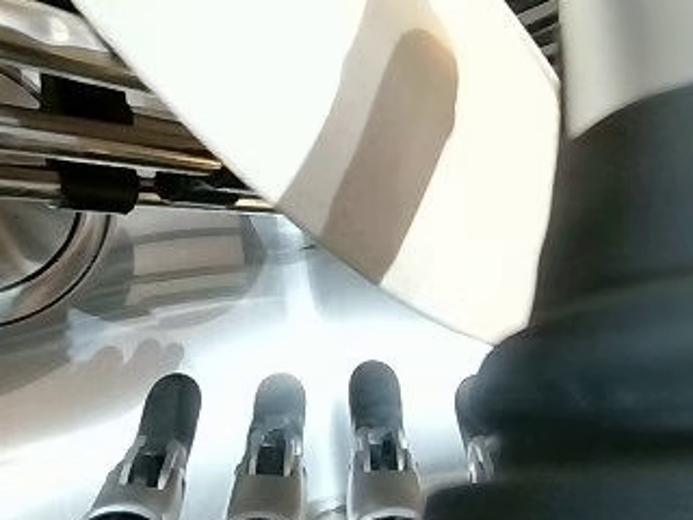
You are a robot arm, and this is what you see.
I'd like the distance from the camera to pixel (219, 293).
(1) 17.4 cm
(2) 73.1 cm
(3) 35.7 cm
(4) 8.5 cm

(3) 35.7 cm

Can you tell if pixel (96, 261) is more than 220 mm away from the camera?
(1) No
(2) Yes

(2) Yes

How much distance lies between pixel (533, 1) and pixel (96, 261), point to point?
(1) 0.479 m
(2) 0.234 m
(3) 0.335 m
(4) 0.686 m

(2) 0.234 m

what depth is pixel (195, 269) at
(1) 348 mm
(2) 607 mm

(1) 348 mm

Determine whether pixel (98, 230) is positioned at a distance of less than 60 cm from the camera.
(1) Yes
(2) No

(1) Yes

